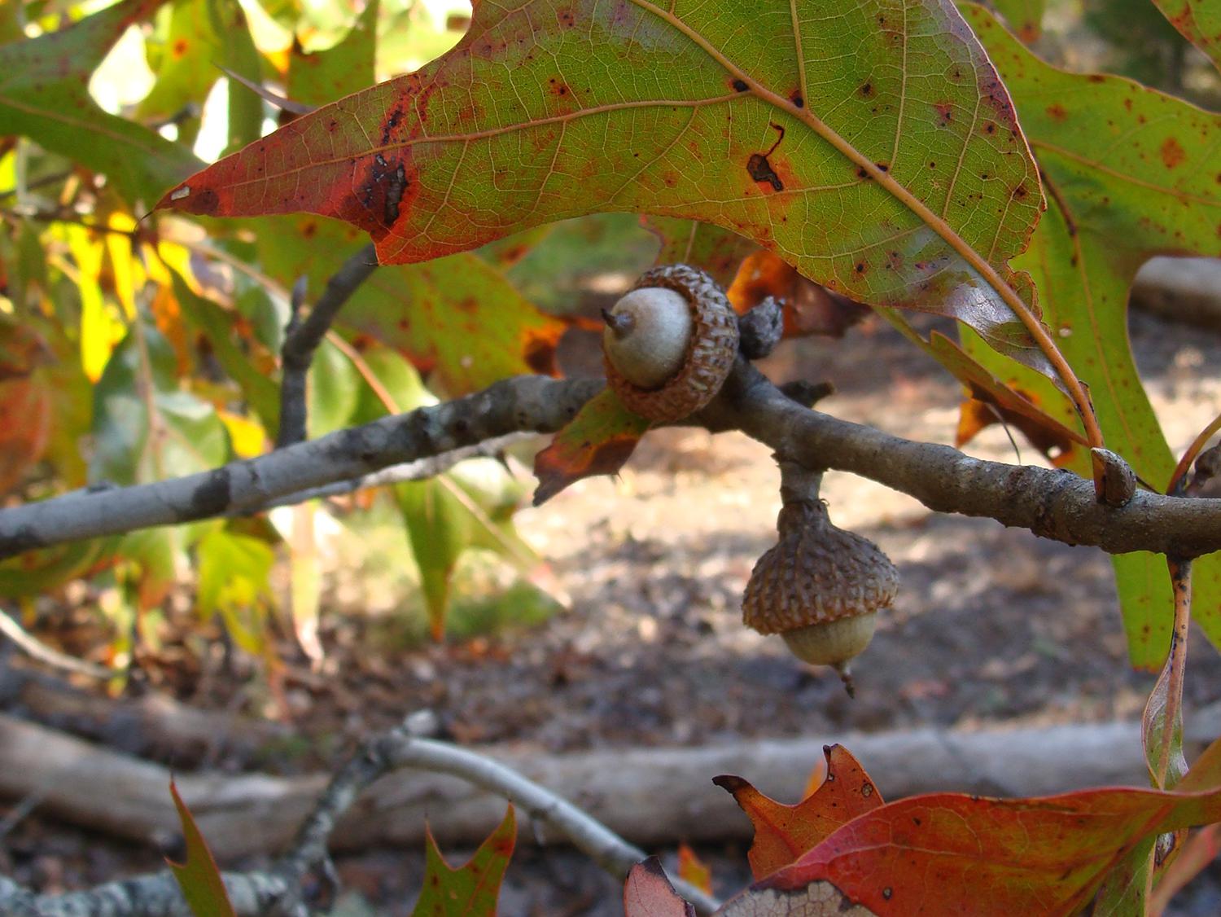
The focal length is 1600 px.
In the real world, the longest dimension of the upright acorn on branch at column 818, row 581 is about 2.0 centimeters.
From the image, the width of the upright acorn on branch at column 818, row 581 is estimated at 1.3 centimeters.
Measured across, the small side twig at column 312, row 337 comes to 0.4 centimeters.
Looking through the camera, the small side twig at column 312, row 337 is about 16.4 centimeters away.
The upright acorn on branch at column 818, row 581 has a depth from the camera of 13.7 centimeters.
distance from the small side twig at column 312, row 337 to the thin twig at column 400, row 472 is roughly 2.3 centimeters
